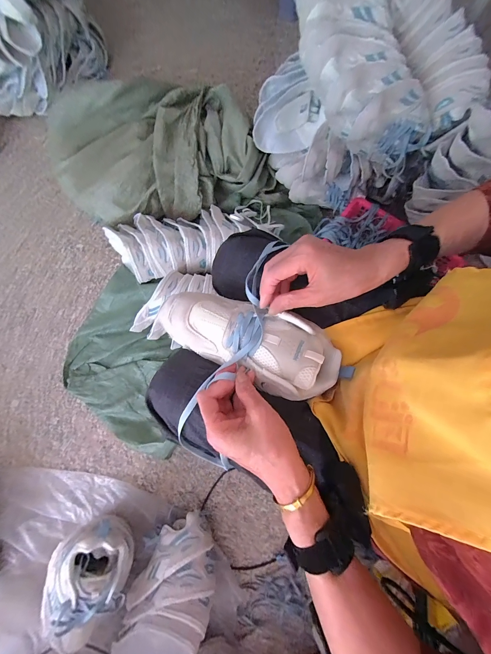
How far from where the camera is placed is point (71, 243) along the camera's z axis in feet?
2.87

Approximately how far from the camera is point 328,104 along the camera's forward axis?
587mm

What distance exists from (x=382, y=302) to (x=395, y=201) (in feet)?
2.39

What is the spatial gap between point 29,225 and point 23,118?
44.4cm

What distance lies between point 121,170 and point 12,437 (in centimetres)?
84.9

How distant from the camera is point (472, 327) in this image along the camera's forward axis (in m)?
0.21

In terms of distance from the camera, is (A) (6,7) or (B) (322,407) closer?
(B) (322,407)

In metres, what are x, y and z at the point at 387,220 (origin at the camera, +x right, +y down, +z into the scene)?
(0.426, -0.322, 0.773)

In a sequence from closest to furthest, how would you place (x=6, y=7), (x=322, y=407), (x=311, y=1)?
(x=322, y=407) < (x=311, y=1) < (x=6, y=7)

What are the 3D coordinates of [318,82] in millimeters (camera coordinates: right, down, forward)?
(164, -549, 575)

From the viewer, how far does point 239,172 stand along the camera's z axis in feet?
2.57

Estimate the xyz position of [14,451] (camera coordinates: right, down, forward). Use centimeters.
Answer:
(-67.0, 36.2, 74.3)

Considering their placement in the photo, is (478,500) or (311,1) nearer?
(478,500)

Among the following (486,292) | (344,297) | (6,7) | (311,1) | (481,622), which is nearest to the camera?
(481,622)

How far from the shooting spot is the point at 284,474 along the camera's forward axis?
23.2cm

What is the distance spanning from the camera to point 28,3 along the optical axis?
66.3 centimetres

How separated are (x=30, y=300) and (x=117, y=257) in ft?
1.00

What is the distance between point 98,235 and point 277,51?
3.756 ft

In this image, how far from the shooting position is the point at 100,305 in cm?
80.0

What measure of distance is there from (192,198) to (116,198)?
22.0cm

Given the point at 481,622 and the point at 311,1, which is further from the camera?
the point at 311,1

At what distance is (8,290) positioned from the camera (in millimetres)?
838

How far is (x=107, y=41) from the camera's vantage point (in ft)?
3.08
